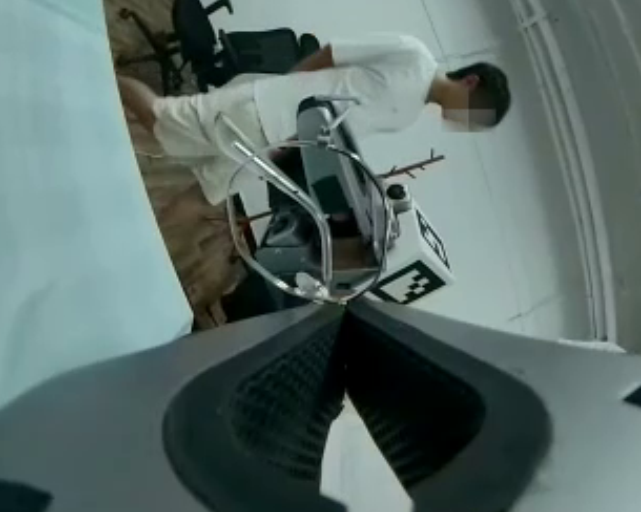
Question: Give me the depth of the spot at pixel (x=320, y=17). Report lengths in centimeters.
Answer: Approx. 201.8 cm

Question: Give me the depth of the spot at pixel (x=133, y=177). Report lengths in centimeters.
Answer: Approx. 39.6 cm

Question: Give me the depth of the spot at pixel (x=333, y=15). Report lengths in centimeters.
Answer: Approx. 200.9 cm

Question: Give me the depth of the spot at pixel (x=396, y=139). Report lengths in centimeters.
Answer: Approx. 230.6 cm

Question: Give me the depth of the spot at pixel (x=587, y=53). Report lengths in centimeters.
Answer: Approx. 176.6 cm

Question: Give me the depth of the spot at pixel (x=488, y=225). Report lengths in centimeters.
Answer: Approx. 249.7 cm

